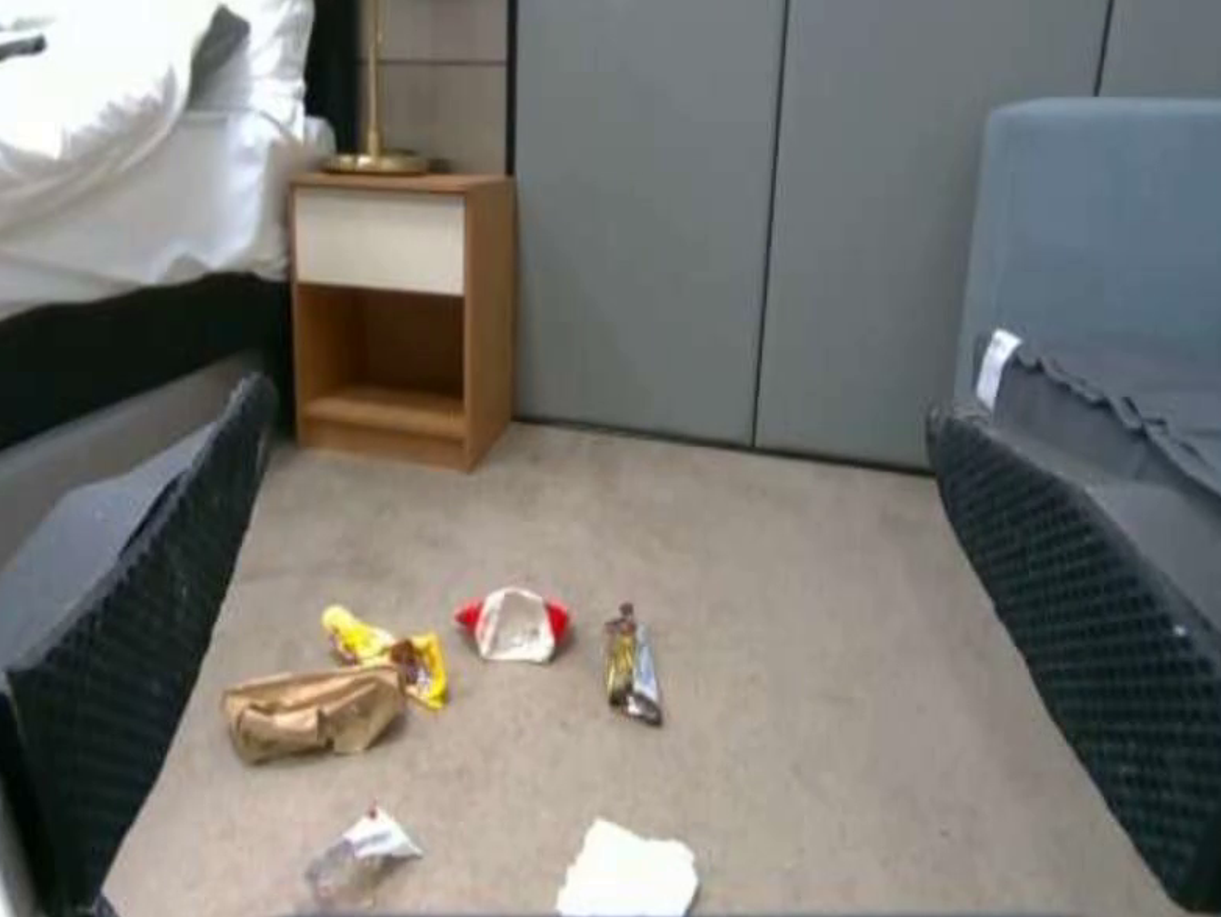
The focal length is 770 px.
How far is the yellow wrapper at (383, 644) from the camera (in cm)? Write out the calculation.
Actual size ≈ 18.1 cm
Edges: (325, 612), (446, 678)
Size in pixels = √((446 - 325)² + (678 - 612)²) = 138 px
Depth = focal length × actual size / size in pixels = 770 × 18.1 / 138 = 101.0 cm
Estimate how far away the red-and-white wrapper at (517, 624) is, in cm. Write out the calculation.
Actual size ≈ 14.7 cm
Edges: (456, 620), (565, 628)
Size in pixels = √((565 - 456)² + (628 - 620)²) = 109 px
Depth = focal length × actual size / size in pixels = 770 × 14.7 / 109 = 103.8 cm
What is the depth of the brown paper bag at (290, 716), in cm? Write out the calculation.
Actual size ≈ 18.8 cm
Edges: (228, 723), (404, 704)
Size in pixels = √((404 - 228)² + (723 - 704)²) = 177 px
Depth = focal length × actual size / size in pixels = 770 × 18.8 / 177 = 81.8 cm
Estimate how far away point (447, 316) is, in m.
1.756
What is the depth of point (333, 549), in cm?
126.1
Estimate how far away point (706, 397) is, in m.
1.735
